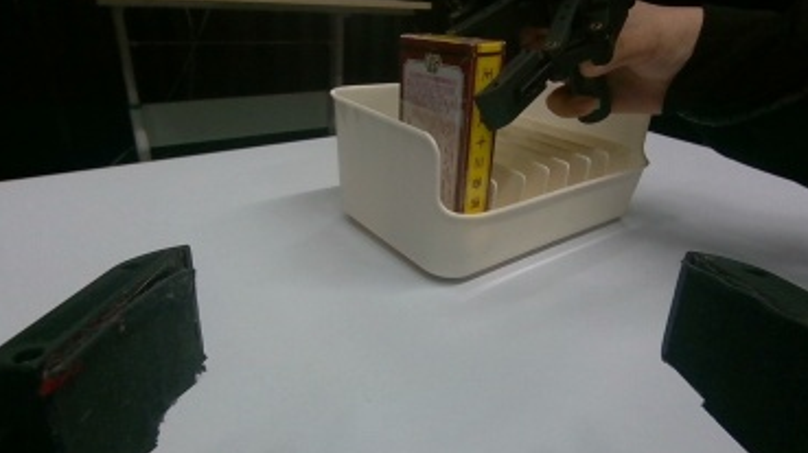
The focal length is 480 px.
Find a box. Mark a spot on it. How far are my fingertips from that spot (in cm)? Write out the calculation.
Where the fingertips would meet: pixel (430, 276), depth: about 11.2 cm
Box: pixel (447, 106), depth: about 25.6 cm
Ahead = object depth - fingertip depth = 25.6 - 11.2 = 14.4 cm
Right of the fingertips: about 2.3 cm
Down from the fingertips: about -8.4 cm
Distance = sqrt(ahead^2 + right^2 + down^2) = sqrt(14.4^2 + 2.3^2 + (-8.4)^2) = 16.8 cm
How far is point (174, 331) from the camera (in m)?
0.084
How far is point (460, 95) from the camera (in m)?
0.246
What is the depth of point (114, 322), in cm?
7.0
